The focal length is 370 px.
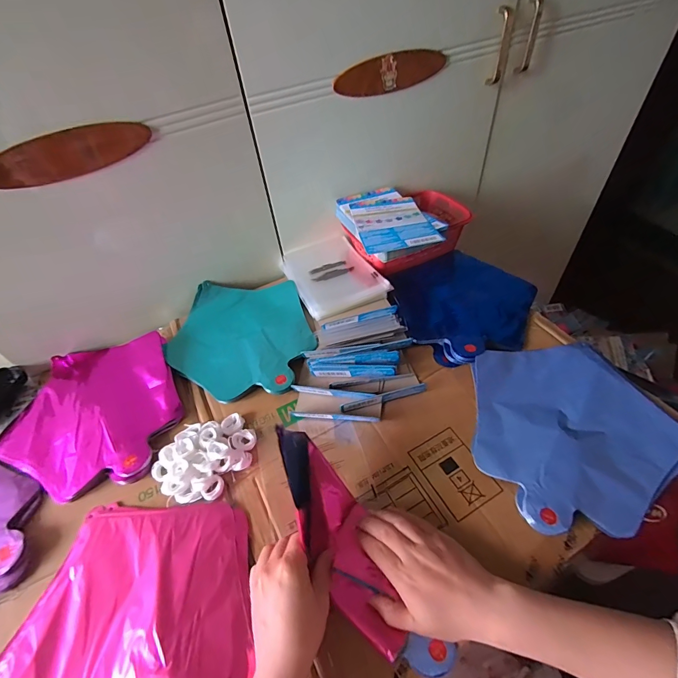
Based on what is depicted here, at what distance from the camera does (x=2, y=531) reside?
1.348ft

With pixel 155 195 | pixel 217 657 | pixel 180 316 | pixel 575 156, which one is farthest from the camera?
pixel 575 156

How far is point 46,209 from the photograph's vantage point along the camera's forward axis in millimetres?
512

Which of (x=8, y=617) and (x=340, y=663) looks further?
(x=8, y=617)

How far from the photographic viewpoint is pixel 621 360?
2.749 ft

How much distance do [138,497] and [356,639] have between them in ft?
0.949

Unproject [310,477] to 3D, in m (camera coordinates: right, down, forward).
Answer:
(-0.030, 0.143, 0.379)

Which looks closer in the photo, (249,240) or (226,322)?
(226,322)

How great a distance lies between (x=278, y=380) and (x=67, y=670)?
34.0 cm

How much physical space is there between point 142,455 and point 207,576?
0.569 feet

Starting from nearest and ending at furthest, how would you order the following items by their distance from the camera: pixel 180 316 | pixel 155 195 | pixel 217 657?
pixel 217 657, pixel 155 195, pixel 180 316

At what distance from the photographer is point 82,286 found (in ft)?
1.881

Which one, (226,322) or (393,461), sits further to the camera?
(226,322)

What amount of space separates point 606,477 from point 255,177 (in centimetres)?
68.0

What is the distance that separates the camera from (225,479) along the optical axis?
440mm

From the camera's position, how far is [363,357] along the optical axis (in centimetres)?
51.0

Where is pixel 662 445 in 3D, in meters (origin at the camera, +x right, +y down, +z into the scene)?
(0.384, 0.126, 0.438)

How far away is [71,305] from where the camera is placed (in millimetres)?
572

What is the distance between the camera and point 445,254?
0.708 m

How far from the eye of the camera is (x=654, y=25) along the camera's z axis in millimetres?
797

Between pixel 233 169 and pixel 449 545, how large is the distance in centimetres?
65.0

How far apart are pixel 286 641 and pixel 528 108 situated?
4.724ft

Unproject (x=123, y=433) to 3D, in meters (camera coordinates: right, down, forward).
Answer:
(-0.282, 0.124, 0.484)
